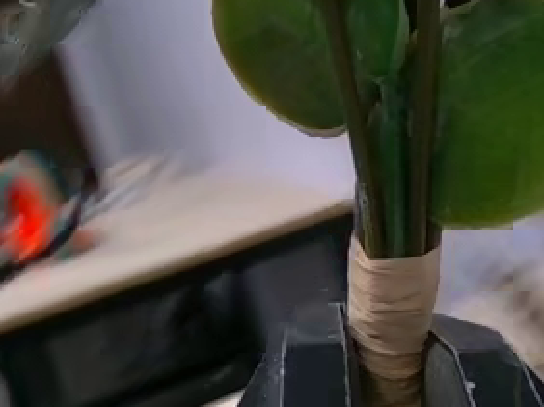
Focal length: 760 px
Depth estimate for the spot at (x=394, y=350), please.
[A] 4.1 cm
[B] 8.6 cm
B
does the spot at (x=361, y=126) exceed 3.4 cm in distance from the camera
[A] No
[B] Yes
B
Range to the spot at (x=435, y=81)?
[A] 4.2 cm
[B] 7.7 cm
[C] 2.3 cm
B
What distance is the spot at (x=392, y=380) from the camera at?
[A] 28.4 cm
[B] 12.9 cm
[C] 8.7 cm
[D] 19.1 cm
C
